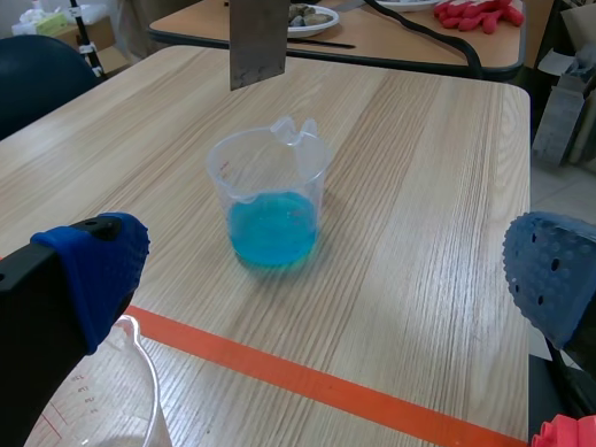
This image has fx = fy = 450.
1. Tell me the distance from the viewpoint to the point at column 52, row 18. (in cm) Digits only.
192.7
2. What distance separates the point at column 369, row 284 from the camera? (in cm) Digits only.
35.5
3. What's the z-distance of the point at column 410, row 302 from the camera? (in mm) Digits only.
340
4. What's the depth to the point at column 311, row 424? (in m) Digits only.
0.270
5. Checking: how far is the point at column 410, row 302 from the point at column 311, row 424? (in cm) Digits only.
12.0
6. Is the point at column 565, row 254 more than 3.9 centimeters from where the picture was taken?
yes
